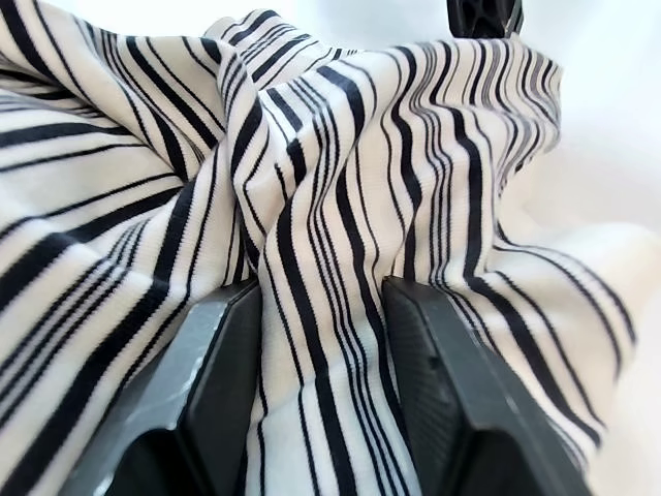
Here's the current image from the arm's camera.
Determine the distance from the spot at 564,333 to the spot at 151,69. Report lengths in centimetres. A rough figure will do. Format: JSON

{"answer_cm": 14}

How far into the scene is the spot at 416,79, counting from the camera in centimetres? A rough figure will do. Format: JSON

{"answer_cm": 10}

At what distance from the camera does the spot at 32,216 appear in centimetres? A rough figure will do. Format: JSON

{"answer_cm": 7}

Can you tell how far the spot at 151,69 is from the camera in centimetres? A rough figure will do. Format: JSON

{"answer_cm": 10}

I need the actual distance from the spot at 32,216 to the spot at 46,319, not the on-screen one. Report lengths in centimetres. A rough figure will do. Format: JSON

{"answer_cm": 2}

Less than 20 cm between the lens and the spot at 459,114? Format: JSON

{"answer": true}

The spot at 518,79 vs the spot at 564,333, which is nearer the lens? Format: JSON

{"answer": "spot at 564,333"}

